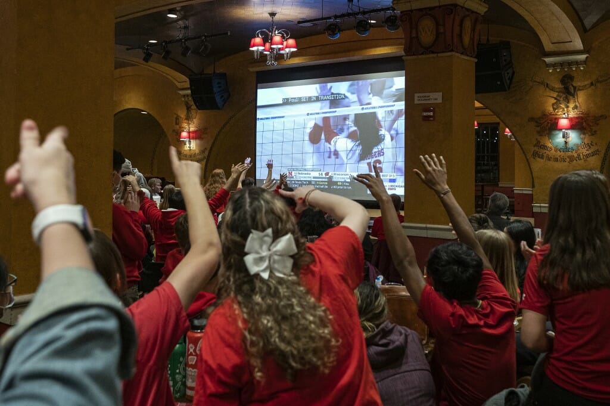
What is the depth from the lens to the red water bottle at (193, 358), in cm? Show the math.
Edges: (200, 317), (186, 399)
True span across the line of sight ≈ 27.6 cm
Apparent span = sqrt((200 - 186)^2 + (399 - 317)^2) = 83 px
Focal length ≈ 590 px
Depth = focal length * true span / apparent span = 590 * 27.6 / 83 = 196.2 cm
